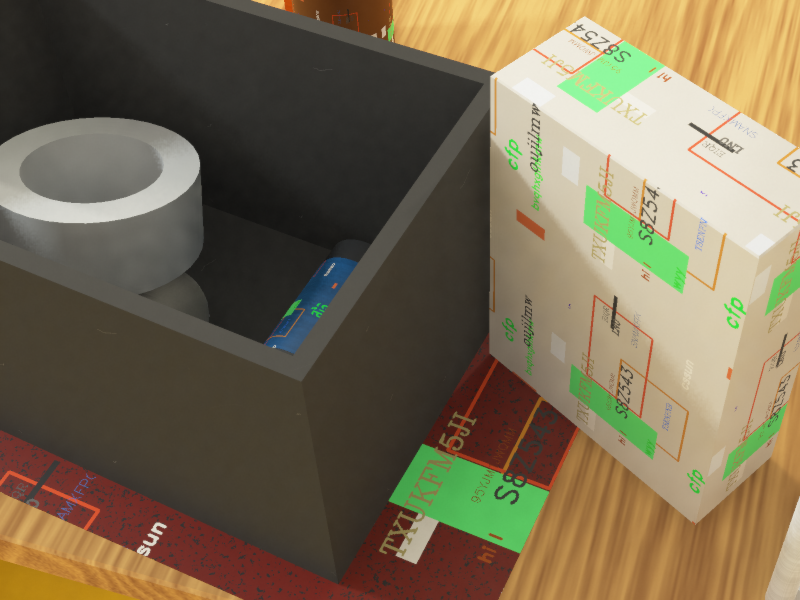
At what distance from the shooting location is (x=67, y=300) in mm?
567

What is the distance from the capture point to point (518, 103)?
1.891 feet

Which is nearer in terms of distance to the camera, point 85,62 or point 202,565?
point 202,565

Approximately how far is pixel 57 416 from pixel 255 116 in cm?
19.7

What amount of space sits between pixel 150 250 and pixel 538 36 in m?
0.36

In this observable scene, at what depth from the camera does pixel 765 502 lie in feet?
2.19

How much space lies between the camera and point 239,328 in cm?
75.4

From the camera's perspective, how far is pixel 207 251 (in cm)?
79.4

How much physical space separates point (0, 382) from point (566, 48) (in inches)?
12.97

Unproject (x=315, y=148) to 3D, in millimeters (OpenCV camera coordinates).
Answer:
(-47, -84, 726)

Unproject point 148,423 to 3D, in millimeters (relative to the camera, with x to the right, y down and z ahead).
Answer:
(-119, 58, 620)

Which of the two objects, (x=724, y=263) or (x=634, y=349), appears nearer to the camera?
(x=724, y=263)

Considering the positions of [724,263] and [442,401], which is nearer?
[724,263]

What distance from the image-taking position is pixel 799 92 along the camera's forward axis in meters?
0.86

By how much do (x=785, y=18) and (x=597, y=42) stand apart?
375 mm

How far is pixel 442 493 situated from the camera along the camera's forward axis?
0.68 metres

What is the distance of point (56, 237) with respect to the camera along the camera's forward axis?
665 mm
